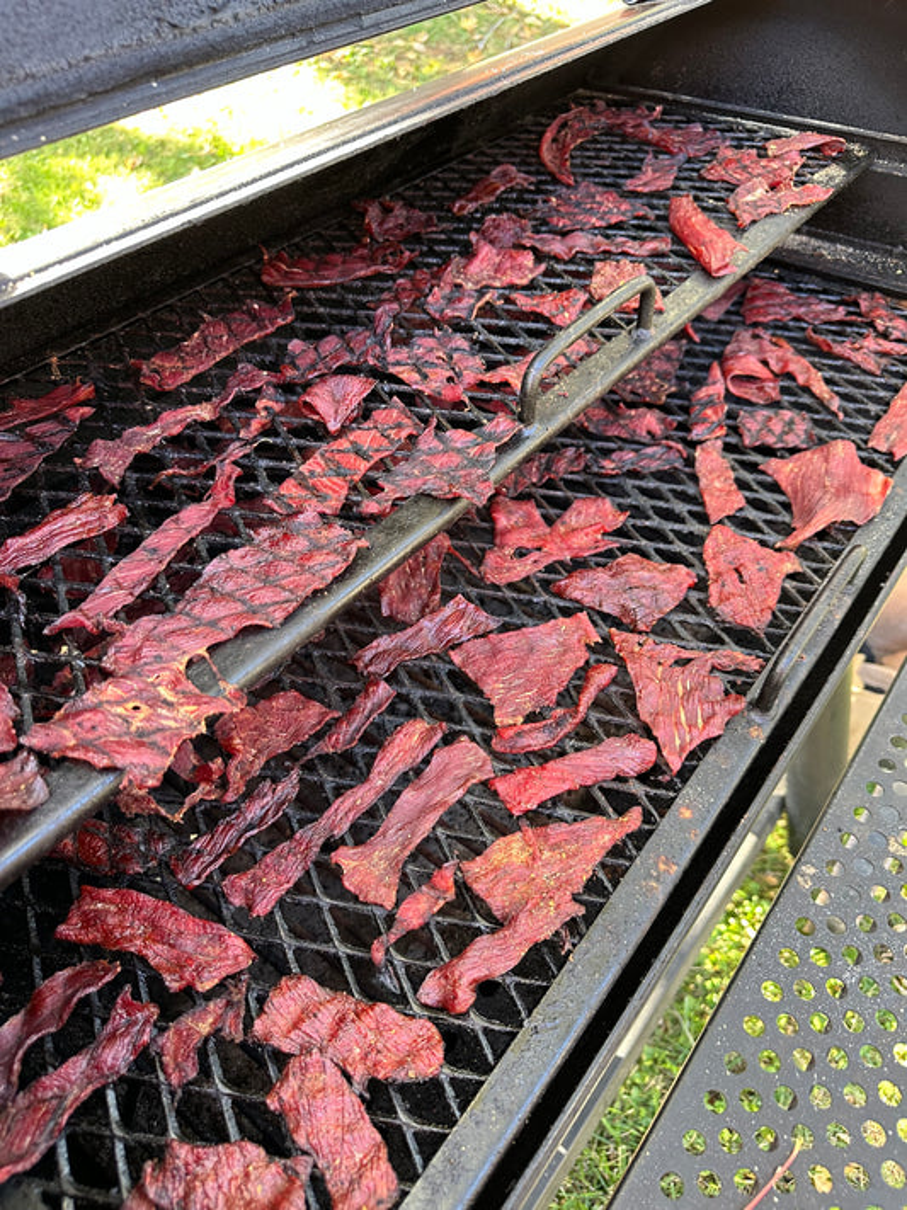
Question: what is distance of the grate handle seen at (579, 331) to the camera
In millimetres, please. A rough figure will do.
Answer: 844 mm

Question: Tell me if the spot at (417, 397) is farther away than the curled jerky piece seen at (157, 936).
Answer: yes

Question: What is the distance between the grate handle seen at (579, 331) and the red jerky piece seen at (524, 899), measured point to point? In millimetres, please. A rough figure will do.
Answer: 321 mm

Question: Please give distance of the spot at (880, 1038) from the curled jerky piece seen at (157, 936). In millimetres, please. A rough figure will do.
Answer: 394 mm

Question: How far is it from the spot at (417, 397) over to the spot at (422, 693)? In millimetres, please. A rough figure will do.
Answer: 197 mm

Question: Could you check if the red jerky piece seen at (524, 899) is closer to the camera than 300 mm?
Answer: no

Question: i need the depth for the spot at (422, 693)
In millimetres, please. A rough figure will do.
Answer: 893 mm

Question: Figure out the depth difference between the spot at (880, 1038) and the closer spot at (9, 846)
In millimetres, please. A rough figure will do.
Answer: 154 mm

